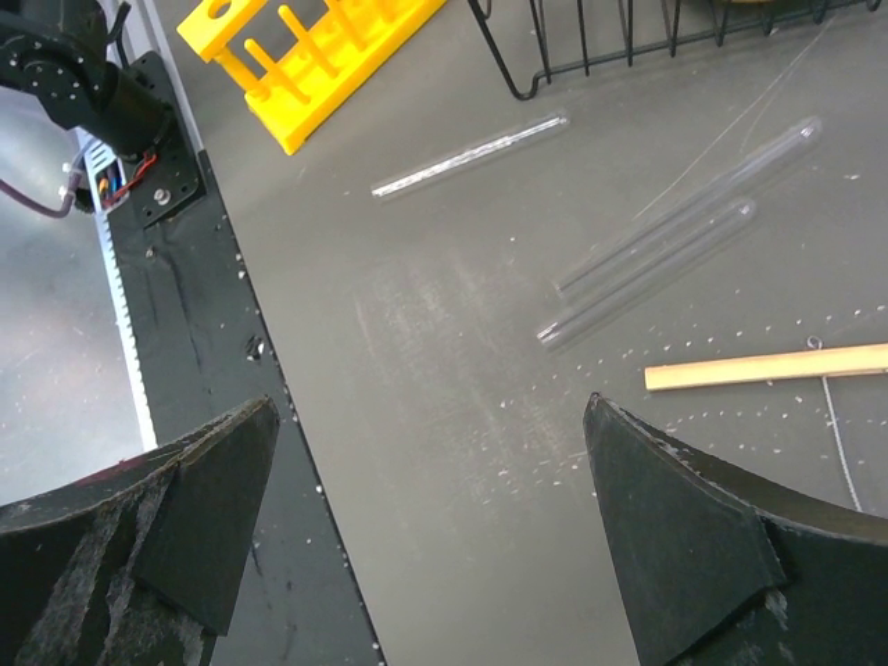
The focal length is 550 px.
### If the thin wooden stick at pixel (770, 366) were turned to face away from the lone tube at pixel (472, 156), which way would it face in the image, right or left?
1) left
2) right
2

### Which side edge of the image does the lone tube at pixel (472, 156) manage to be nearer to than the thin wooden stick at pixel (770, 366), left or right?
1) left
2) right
1

